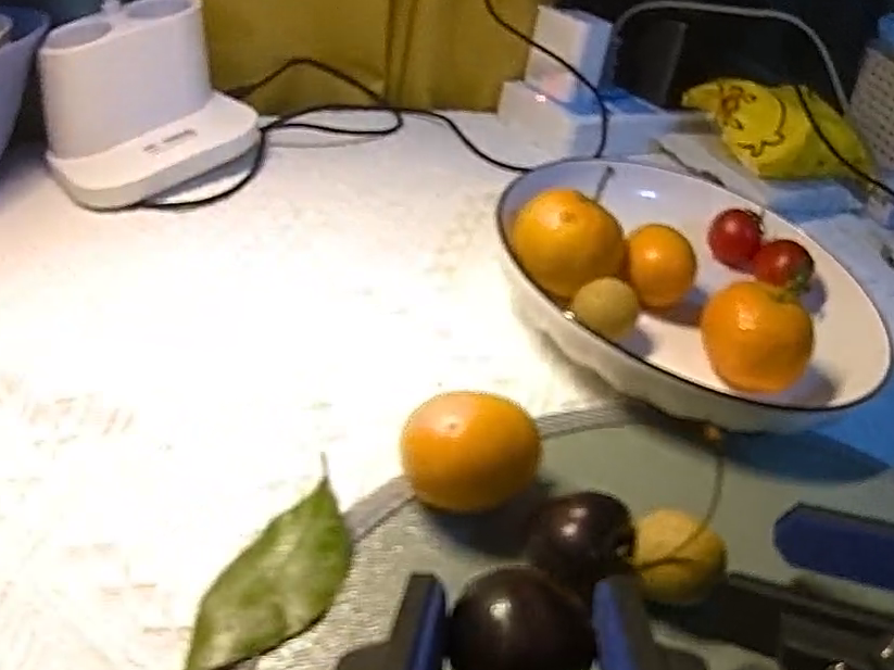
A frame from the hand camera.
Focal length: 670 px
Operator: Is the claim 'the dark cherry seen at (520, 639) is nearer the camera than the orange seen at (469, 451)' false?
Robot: No
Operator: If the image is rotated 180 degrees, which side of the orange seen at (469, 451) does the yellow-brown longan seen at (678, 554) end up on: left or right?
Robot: Left
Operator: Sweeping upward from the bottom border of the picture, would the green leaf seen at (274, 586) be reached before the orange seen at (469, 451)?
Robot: Yes
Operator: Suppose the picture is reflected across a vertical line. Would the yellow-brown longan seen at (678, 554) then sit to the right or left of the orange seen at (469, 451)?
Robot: Left
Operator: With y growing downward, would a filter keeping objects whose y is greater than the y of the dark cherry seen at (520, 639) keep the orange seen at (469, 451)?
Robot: No
